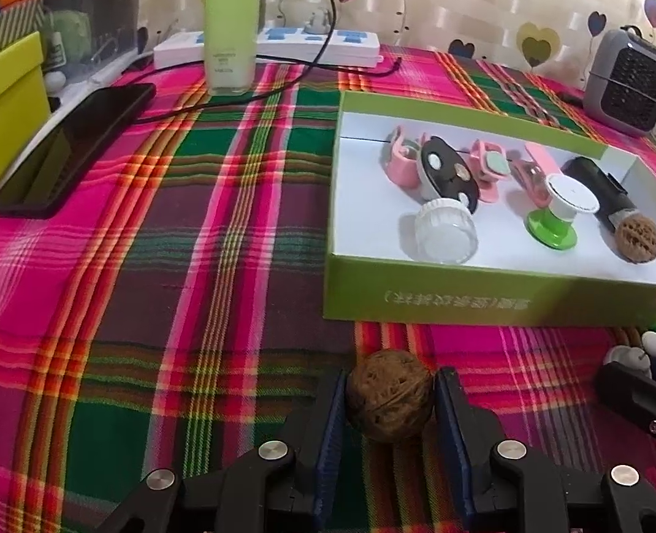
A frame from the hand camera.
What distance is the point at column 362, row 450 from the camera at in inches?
4.5 inches

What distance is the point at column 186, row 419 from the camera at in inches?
4.7 inches

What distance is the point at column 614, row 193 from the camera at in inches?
7.6 inches

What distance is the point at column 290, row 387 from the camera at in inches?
5.1 inches

